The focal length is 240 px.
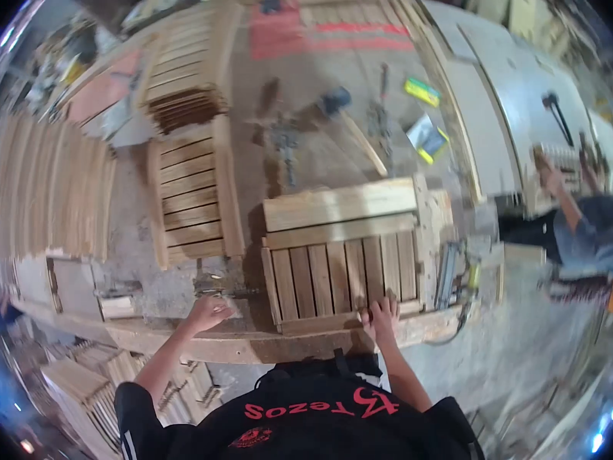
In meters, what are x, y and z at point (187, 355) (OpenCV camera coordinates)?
(-0.424, 0.445, 0.675)

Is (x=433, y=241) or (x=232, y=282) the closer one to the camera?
(x=433, y=241)

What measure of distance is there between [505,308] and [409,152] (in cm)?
174.2

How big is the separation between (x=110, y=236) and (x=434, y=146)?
4.115 ft

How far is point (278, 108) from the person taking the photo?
0.661m

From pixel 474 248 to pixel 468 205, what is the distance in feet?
0.581

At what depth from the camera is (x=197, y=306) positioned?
1.617ft

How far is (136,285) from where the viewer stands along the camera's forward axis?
73.2cm

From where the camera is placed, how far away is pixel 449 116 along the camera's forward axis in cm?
64.6

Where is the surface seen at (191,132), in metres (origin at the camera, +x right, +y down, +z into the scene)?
(-0.375, -0.318, 0.655)

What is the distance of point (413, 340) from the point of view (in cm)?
62.6

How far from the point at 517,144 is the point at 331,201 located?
2.439ft

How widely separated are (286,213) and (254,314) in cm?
32.8

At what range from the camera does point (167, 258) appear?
0.664 metres

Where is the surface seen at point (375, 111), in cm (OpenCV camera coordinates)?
(20.8, -36.0, 63.4)

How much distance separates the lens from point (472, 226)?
65.3 cm

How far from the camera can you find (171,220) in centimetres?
64.7

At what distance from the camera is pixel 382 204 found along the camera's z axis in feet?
2.052

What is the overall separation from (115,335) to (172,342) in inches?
23.95

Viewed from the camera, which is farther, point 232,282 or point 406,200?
point 232,282
